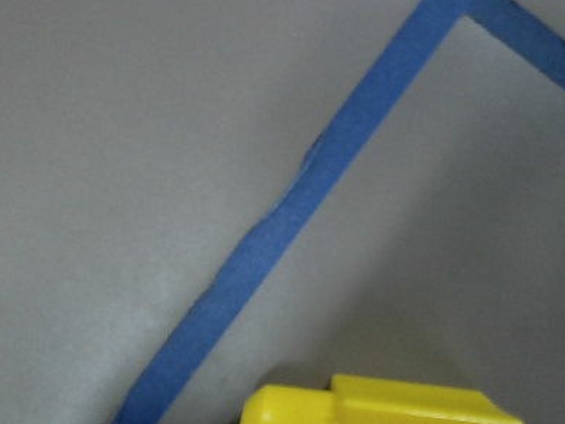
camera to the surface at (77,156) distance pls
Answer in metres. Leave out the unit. 0.166
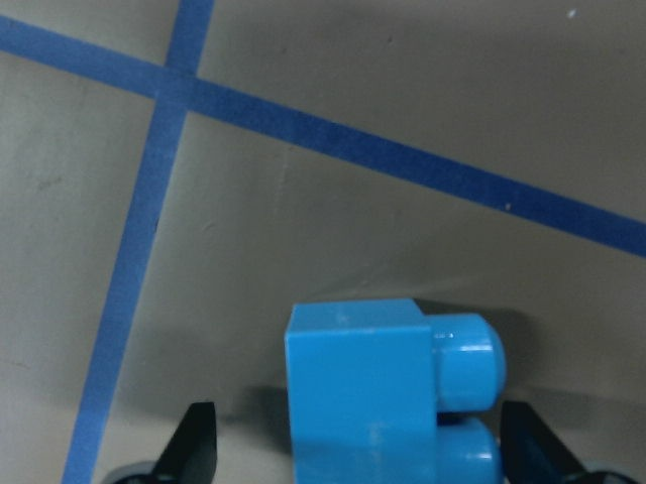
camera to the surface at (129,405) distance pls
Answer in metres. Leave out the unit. 0.154
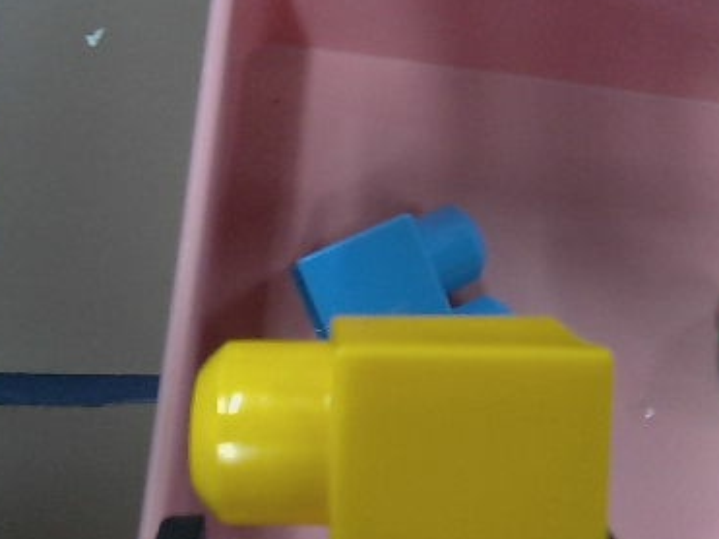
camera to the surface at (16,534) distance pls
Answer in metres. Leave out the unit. 0.283
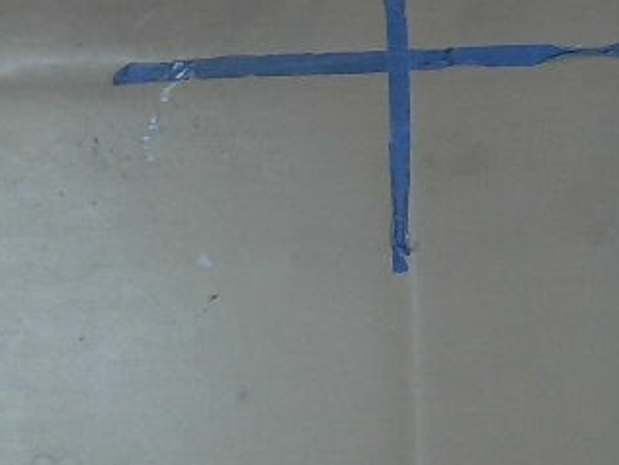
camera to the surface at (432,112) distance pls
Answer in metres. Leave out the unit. 0.435
